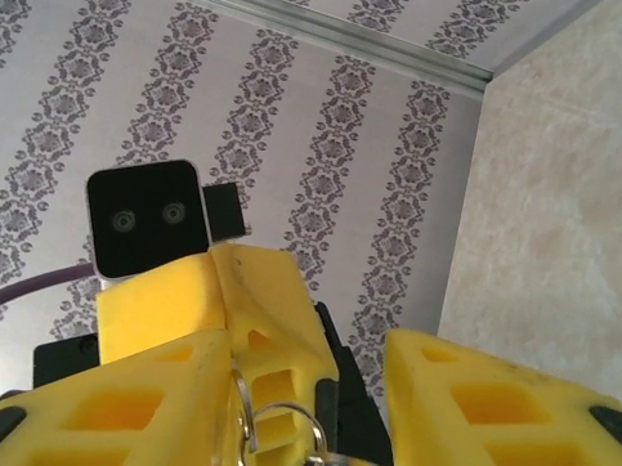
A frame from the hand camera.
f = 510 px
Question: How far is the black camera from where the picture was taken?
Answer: ~190 mm

